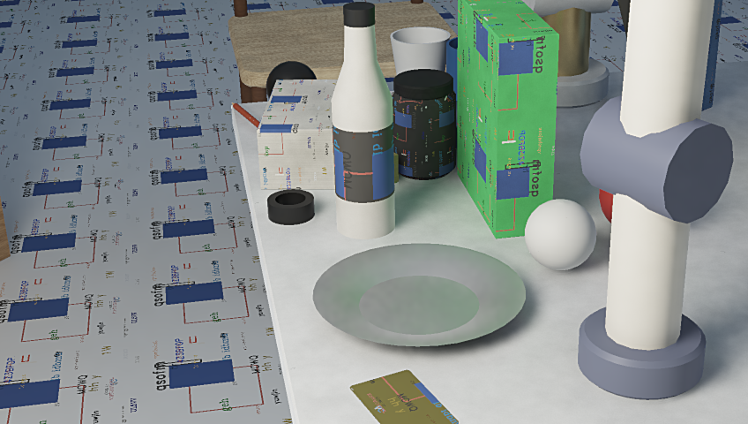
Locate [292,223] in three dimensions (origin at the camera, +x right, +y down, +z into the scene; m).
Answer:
(-0.084, 0.012, 1.240)

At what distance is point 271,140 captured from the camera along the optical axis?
129.9 centimetres

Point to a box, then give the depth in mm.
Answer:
(297, 136), 1295 mm

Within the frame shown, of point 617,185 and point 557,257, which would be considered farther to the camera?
point 557,257

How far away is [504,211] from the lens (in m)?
1.187

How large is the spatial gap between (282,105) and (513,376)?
1.686 ft

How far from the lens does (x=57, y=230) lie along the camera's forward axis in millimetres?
2676

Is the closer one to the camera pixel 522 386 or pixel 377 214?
pixel 522 386

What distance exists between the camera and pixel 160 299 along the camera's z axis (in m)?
2.373

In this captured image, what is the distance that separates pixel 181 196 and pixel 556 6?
1.512 m

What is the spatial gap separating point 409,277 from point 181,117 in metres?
2.288

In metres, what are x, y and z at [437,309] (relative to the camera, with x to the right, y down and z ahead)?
(0.057, 0.086, 1.065)

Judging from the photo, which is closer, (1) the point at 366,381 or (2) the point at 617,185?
(2) the point at 617,185

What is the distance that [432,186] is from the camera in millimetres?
1319

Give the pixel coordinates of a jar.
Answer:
(424,124)

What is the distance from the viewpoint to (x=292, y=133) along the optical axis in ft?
4.247

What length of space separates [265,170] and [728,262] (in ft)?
1.626

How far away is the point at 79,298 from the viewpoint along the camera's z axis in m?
2.388

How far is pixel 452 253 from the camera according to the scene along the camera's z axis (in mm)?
1139
